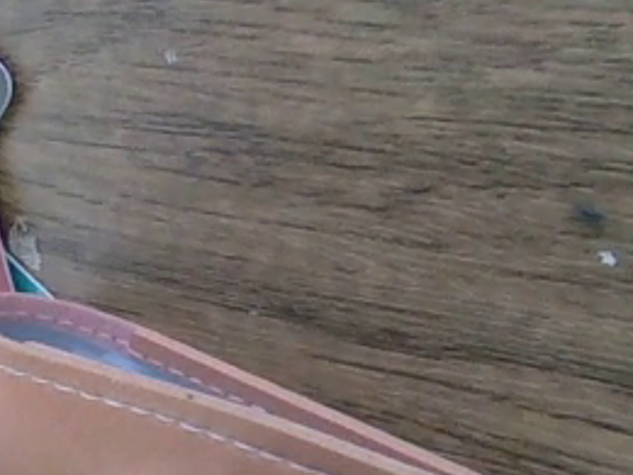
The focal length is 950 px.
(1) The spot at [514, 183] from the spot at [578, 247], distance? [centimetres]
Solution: around 0.8 cm
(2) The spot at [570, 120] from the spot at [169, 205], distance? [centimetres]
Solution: around 4.8 cm
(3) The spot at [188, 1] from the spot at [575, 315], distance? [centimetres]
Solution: around 5.5 cm
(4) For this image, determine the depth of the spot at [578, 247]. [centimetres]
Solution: around 9.3 cm
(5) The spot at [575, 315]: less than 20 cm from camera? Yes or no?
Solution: yes
